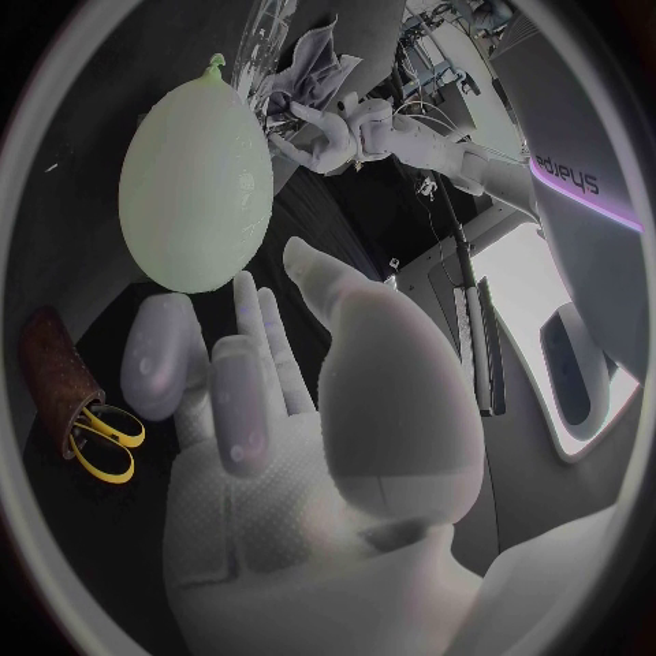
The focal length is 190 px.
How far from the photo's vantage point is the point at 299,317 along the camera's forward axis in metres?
1.108

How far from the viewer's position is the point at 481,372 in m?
0.443

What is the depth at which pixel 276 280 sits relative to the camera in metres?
1.044

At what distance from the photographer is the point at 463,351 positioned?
0.493m

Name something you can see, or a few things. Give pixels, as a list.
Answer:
- scissors (103, 438)
- brown cylindrical holder (55, 375)
- balloon (190, 171)

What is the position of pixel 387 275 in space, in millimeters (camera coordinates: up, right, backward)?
(711, 1090, -2942)

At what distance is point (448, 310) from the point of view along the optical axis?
1.732 meters

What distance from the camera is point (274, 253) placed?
1.097m

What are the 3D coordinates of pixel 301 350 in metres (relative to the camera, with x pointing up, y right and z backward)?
(-0.102, -0.121, -1.035)

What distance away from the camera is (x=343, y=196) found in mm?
2446

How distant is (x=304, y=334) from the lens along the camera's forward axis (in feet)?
3.598
